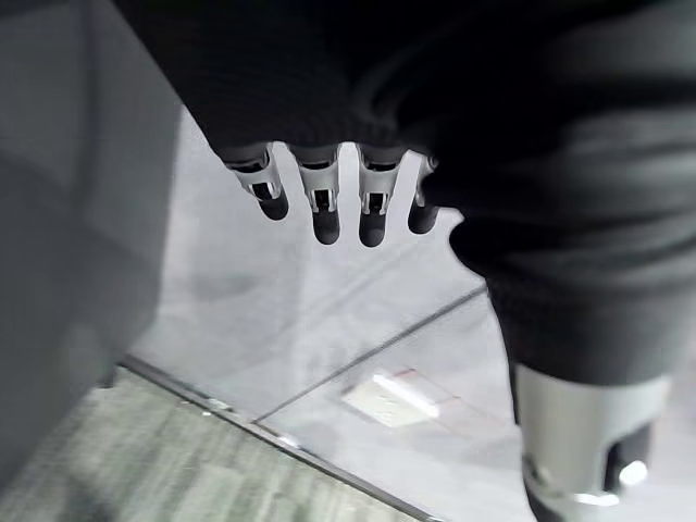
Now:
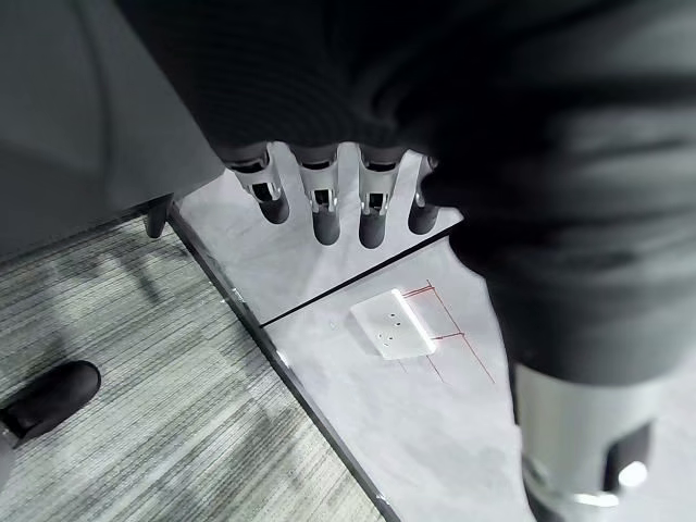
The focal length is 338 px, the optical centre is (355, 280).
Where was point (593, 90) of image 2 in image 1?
on the gripper
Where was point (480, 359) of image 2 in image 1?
[476, 399]
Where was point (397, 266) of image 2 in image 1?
[368, 346]
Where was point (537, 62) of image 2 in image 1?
on the gripper
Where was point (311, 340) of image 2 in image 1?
[310, 416]
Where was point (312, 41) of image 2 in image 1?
on the gripper
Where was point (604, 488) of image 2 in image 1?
on the gripper
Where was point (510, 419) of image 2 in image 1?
hidden
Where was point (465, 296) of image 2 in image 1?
[442, 356]
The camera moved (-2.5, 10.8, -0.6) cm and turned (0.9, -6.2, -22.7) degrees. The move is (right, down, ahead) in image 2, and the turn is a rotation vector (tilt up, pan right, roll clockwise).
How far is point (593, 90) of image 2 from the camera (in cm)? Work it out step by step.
Same point in image 1: it moves with the camera, so can't triangulate
Estimated depth ≈ 4.5 cm
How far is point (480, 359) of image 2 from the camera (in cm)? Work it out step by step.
Same point in image 1: (476, 399)
Lens distortion: small
Corrected for the turn = (476, 399) rotated by (-0.9, 6.2, 22.7) degrees = (459, 456)
Parallax in y = 456 - 359 = 97 px
Pixels from centre = 456 - 280 = 176 px
Depth = (focal length * move down - pixels from centre * move ahead) / parallax = (338 * 10.8 - 176 * (-0.6)) / 97 = (3650.4 - (-105.6)) / 97 = 3756 / 97 = 38.7 cm
